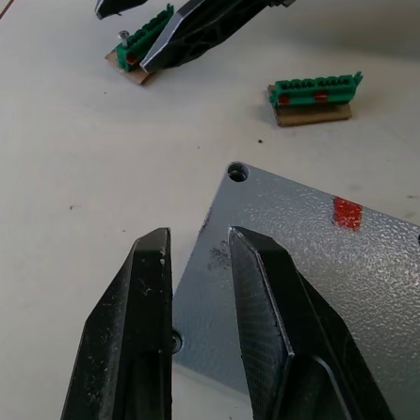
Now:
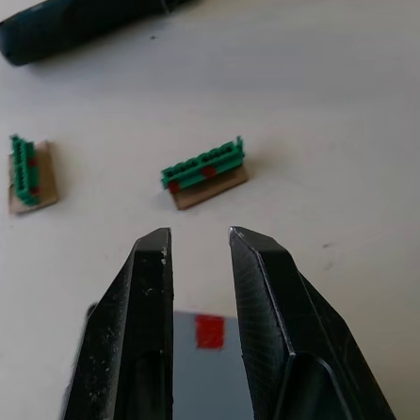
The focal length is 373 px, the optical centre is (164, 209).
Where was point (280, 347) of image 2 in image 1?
on the gripper
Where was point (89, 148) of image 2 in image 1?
hidden
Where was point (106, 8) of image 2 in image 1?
out of view
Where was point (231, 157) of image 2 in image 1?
[345, 90]
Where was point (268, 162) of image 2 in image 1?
[371, 109]
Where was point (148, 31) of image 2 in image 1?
out of view
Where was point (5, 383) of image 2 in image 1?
[83, 231]
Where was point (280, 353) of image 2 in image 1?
on the gripper
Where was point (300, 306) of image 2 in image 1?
on the gripper
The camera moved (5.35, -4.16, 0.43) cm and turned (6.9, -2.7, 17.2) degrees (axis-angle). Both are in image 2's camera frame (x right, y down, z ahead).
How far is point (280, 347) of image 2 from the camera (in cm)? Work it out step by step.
Match in image 1: it moves with the camera, so can't triangulate
Depth ~ 6.2 cm
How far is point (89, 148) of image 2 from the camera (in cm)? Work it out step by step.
Match in image 1: hidden, so can't triangulate
Depth ~ 24.7 cm
